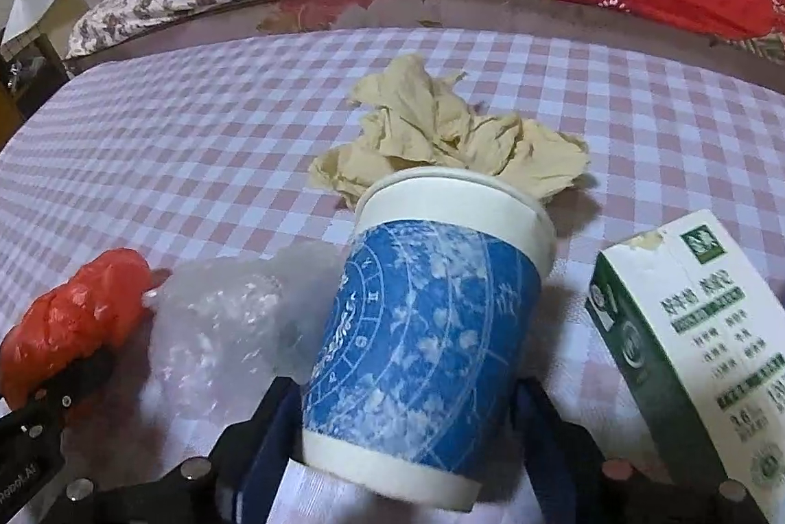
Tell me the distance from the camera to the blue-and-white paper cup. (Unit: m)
Approximately 0.095 metres.
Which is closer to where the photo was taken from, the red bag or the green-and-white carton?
The green-and-white carton.
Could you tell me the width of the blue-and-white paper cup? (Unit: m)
Approximately 0.051 metres.
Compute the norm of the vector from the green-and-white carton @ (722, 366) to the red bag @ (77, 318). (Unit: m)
Approximately 0.256 metres.
